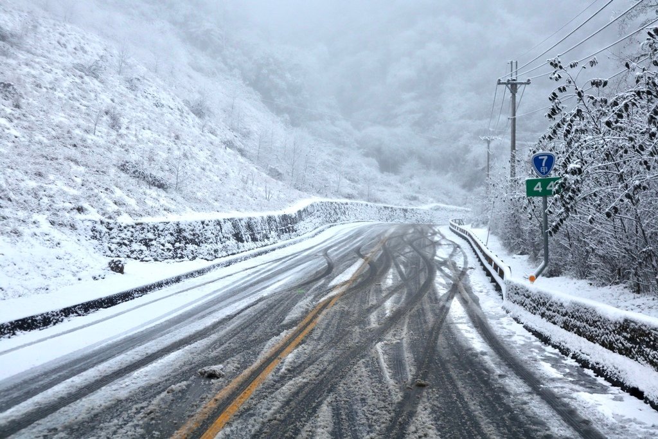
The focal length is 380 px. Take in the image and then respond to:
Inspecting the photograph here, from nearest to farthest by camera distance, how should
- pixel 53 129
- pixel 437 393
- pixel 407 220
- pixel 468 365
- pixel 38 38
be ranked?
pixel 437 393
pixel 468 365
pixel 53 129
pixel 38 38
pixel 407 220

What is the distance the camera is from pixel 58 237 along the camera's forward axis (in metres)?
8.88

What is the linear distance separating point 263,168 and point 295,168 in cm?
1392

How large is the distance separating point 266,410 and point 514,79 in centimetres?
2173

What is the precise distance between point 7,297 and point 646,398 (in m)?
9.19

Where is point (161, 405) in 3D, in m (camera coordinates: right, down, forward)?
(-1.61, 1.79, 3.67)

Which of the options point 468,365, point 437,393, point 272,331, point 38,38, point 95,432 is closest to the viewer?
point 95,432

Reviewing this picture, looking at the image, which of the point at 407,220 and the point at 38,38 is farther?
the point at 407,220

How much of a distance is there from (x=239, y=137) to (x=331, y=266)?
148 ft

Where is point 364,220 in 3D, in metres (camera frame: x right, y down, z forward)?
(3.74, 0.07, 40.69)

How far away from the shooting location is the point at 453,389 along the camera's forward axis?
4.09m

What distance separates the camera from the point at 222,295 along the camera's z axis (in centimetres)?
842

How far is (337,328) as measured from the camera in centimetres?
620

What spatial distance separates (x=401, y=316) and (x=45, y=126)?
17169 mm

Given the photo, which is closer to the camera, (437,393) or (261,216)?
(437,393)

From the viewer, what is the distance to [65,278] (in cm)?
794

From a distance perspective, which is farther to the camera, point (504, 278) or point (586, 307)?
point (504, 278)

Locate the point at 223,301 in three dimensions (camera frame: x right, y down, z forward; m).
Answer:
(-2.19, 1.71, 7.91)

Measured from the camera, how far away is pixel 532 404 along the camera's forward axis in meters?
3.81

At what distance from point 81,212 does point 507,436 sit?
442 inches

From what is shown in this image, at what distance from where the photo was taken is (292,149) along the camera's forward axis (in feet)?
229

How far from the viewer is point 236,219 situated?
14641 mm

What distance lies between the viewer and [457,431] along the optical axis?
3.27 m
